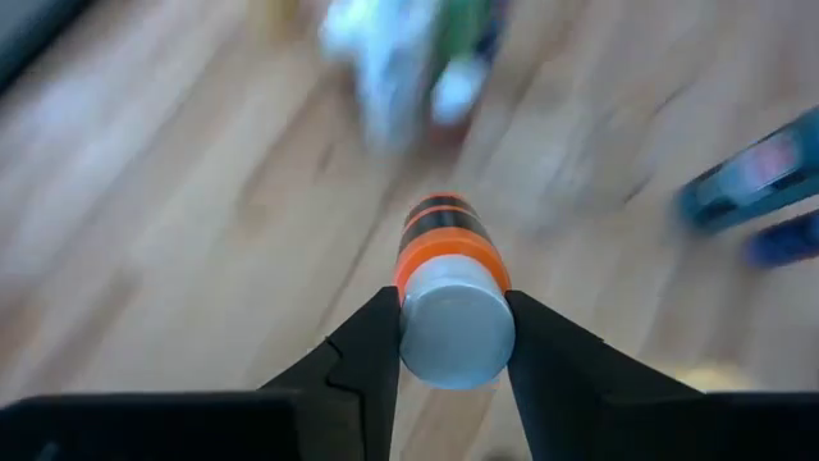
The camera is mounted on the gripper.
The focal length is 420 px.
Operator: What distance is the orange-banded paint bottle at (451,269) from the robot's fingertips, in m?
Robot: 0.014m
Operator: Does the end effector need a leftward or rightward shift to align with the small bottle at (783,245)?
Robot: Right
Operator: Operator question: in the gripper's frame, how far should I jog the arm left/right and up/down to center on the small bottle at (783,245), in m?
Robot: Right 0.278m, down 0.061m
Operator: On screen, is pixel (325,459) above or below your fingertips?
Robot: Below
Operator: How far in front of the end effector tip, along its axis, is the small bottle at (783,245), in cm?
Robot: 20.2cm
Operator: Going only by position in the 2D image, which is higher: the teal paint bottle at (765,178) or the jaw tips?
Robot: The teal paint bottle at (765,178)
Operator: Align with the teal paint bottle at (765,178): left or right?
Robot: Right
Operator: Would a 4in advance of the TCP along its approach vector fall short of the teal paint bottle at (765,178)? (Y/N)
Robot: Y
